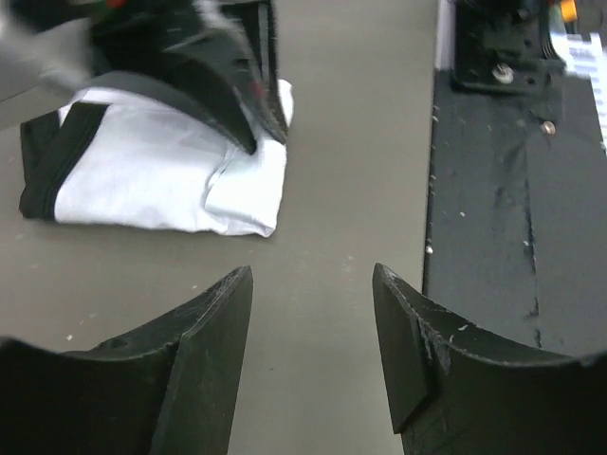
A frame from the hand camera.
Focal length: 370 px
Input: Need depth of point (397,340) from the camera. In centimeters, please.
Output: 10.3 cm
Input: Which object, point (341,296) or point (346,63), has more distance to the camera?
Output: point (346,63)
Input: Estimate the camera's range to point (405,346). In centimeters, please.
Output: 9.4 cm
